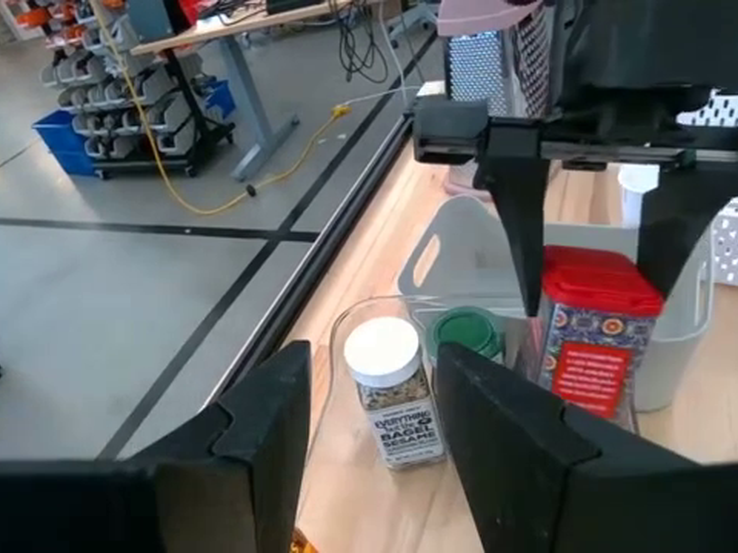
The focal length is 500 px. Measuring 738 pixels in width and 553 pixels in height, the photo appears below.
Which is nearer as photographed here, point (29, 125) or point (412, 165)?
point (412, 165)

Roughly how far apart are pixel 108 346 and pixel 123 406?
38.2cm

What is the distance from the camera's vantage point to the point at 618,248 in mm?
423

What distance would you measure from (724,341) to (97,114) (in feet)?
11.366

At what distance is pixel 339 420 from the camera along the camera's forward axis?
15.49 inches

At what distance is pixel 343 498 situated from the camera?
0.342m

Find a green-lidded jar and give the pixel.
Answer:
[465, 334]

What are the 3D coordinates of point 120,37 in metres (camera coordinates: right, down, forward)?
(-1.253, -1.206, 2.413)

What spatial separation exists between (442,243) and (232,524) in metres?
0.413

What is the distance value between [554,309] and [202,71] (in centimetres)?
362.9

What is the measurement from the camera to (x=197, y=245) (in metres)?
2.389

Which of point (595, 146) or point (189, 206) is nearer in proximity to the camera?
point (595, 146)

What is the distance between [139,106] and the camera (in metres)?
2.682

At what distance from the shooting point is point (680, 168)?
0.238 meters

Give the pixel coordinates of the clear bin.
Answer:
(442,314)

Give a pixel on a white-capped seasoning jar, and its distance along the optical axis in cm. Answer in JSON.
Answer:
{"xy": [392, 390], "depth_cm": 29.0}

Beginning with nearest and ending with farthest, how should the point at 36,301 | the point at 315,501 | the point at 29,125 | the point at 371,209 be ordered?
the point at 315,501, the point at 371,209, the point at 36,301, the point at 29,125

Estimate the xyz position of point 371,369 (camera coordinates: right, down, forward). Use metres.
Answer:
(0.001, 0.053, 0.283)

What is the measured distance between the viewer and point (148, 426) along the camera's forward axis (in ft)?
5.175

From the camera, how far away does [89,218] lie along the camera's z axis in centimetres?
289.3
